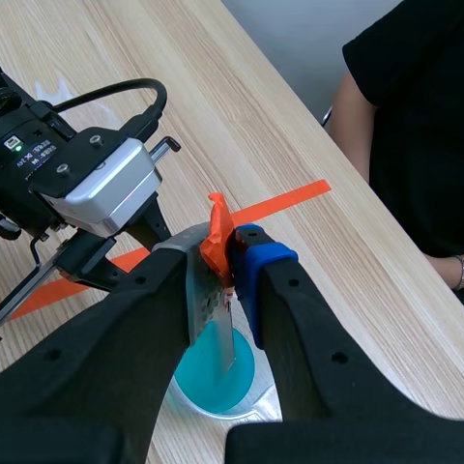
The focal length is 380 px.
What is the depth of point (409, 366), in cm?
42.8
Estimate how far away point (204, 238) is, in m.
0.114
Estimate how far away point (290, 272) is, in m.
0.095
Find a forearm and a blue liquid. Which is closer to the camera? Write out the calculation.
Forearm: pixel (352, 118), depth ≈ 69.7 cm
Blue liquid: pixel (215, 391), depth ≈ 32.9 cm
Compare the depths: 32.9 < 69.7
Closer to the camera: blue liquid
